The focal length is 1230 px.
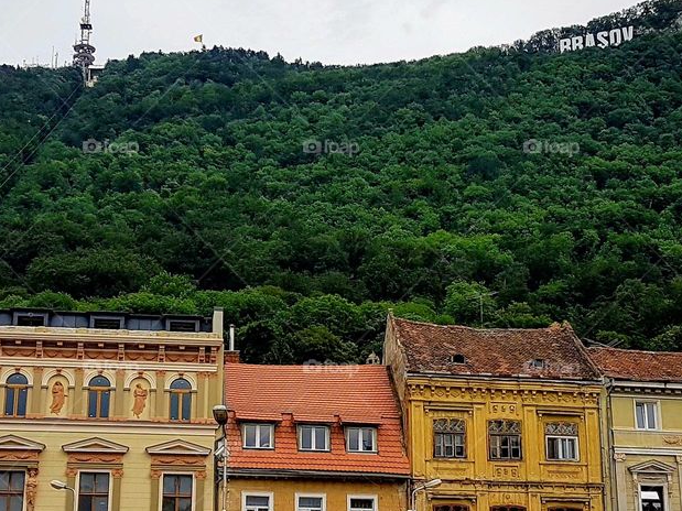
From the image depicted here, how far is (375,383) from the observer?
49186 mm

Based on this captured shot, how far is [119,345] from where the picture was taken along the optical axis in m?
44.2

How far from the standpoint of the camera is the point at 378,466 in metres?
45.1

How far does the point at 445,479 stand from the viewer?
150 ft

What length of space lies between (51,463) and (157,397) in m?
4.32

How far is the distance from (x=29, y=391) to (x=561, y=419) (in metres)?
19.9

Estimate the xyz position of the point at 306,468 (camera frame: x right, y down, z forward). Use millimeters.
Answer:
(-1241, 7708, 44576)

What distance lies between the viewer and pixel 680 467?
47139 millimetres

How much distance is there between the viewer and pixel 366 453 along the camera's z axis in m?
45.6

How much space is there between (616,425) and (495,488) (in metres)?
5.45

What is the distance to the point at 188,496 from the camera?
1703 inches

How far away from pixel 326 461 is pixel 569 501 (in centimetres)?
928

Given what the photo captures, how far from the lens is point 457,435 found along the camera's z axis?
46.5 meters

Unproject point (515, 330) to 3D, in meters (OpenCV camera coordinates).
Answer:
(7.21, 3.13, 51.15)

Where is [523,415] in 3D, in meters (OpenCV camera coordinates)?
(6.96, 6.10, 47.11)

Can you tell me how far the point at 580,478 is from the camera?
46.6 m

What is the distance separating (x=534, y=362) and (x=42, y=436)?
1906 cm

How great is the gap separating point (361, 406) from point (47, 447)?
11930mm
